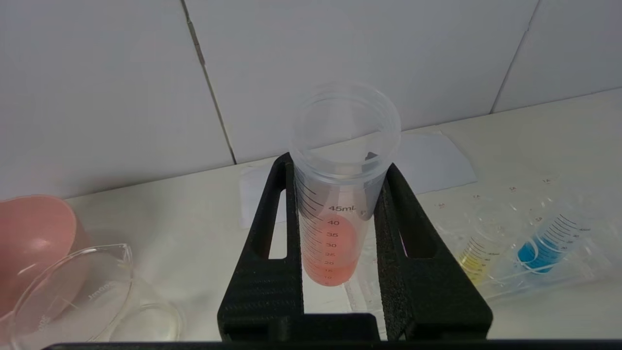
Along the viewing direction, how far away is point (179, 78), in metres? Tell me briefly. From the viewpoint of this photo, point (179, 78) is 0.346 m away.
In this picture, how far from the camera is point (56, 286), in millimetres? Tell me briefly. In camera coordinates, point (56, 286) has a depth of 241 mm.
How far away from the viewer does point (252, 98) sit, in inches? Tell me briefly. Point (252, 98) has a depth from the camera of 15.1 in.
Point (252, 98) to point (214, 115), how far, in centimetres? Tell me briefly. Going straight from point (252, 98) to point (214, 115) covers 5.2 cm.
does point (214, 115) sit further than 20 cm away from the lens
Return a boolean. true
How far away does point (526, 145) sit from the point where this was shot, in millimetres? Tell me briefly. The distance between the lens and point (526, 145) is 433 mm.
